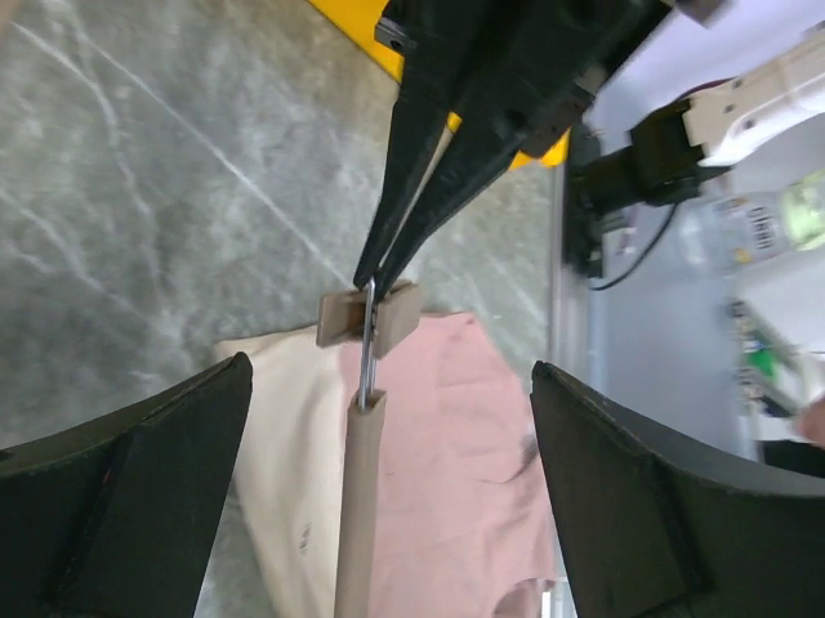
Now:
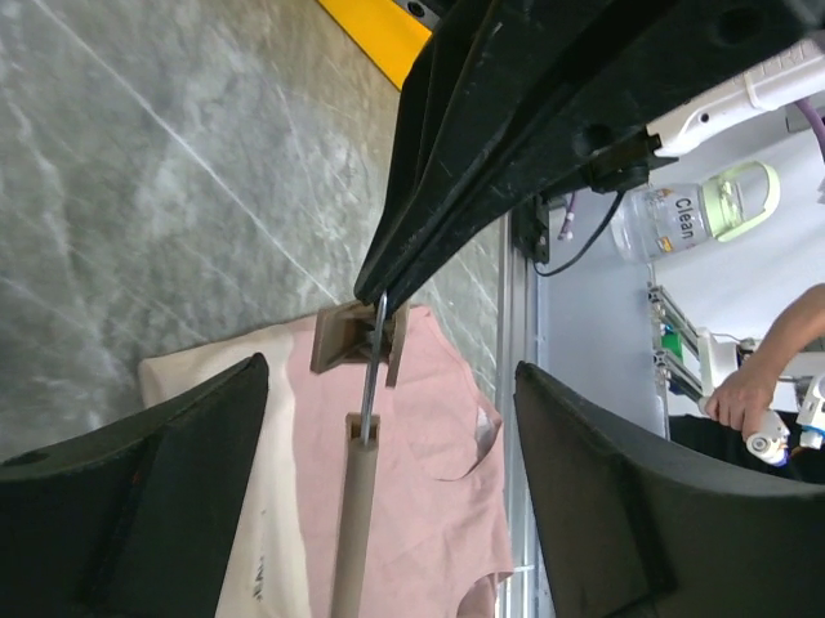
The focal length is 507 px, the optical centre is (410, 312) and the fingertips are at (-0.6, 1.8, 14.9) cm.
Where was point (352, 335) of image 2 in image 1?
[357, 317]
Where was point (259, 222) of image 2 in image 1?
[313, 246]
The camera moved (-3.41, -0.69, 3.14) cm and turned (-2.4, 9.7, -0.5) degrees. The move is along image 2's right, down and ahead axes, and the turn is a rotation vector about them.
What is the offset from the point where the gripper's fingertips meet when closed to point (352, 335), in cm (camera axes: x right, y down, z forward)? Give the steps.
Match in image 1: (357, 317)
Lens distortion: small
Corrected for the turn = (357, 317) rotated by (2.4, -9.7, 0.5) degrees = (268, 295)
Shift in x = 268 - 352 = -84 px
Pixels from centre = 268 - 410 = -142 px
Depth = (focal length * move right - pixels from centre * move ahead) / shift = (507 * (-3.41) - (-142) * 3.14) / (-84) = (-1728.87 - (-445.88)) / (-84) = -1282.99 / (-84) = 15.3 cm
Right of the camera = (x - centre x) * depth / focal length = (352 - 410) * 15.3 / 507 = -1.8 cm
Down from the camera = (y - centre y) * depth / focal length = (335 - 312) * 15.3 / 507 = 0.7 cm
From the fingertips = (right, down, depth) - fingertips = (-1.8, 0.7, 15.3) - (-0.6, 1.8, 14.9) = (-1.2, -1.1, 0.4) cm
Would the fingertips close on that exact spot? maybe
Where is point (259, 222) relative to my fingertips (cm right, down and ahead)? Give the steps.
Match in image 1: (313, 246)
Lens distortion: small
Corrected for the turn = (313, 246) rotated by (2.4, -9.7, 0.5) degrees = (220, 219)
Shift in x = 220 - 259 = -39 px
Pixels from centre = 220 - 410 = -190 px
Depth = (focal length * move right - pixels from centre * move ahead) / shift = (507 * (-3.41) - (-190) * 3.14) / (-39) = (-1728.87 - (-596.6)) / (-39) = -1132.27 / (-39) = 29.0 cm
Right of the camera = (x - centre x) * depth / focal length = (259 - 410) * 29.0 / 507 = -8.6 cm
Down from the camera = (y - centre y) * depth / focal length = (222 - 312) * 29.0 / 507 = -5.1 cm
From the fingertips = (right, down, depth) - fingertips = (-8.6, -5.1, 29.0) - (-0.6, 1.8, 14.9) = (-8.0, -6.9, 14.1) cm
Would the fingertips close on that exact spot? no
